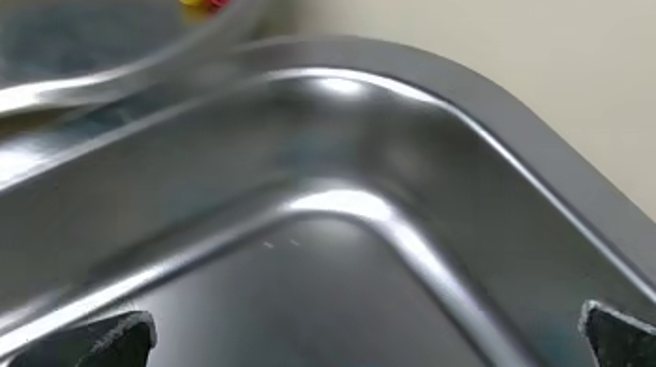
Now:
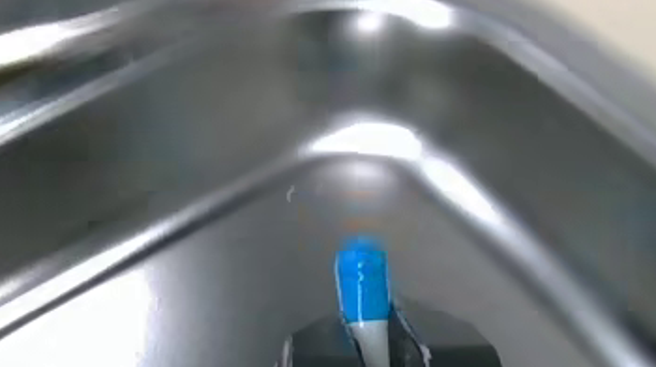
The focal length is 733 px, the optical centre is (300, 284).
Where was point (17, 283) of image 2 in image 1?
[14, 317]
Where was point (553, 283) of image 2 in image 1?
[502, 349]
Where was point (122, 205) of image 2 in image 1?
[113, 249]
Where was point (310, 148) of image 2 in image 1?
[290, 205]
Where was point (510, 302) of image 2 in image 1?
[462, 363]
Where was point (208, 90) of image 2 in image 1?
[199, 148]
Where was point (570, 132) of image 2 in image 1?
[525, 213]
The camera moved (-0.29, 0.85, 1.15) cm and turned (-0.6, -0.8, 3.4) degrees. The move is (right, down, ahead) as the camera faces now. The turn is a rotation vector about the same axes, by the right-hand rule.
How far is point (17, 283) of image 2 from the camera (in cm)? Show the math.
Same point in image 1: (14, 317)
Lens distortion: small
With the camera's turn undone = (14, 317) rotated by (0.6, 0.8, -3.4) degrees = (28, 326)
Shift in y = 326 - 283 = 43 px
Pixels from centre = 326 - 284 = 42 px
Depth = (focal length * move down - pixels from centre * move ahead) / shift = (733 * 0.85 - 42 * 1.15) / 43 = (623.05 - 48.3) / 43 = 574.75 / 43 = 13.4 cm
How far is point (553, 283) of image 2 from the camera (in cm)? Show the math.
Same point in image 1: (502, 349)
Lens distortion: small
With the camera's turn undone = (502, 349) rotated by (0.6, 0.8, -3.4) degrees = (516, 329)
Shift in y = 329 - 283 = 46 px
Pixels from centre = 329 - 284 = 45 px
Depth = (focal length * move down - pixels from centre * move ahead) / shift = (733 * 0.85 - 45 * 1.15) / 46 = (623.05 - 51.75) / 46 = 571.3 / 46 = 12.4 cm
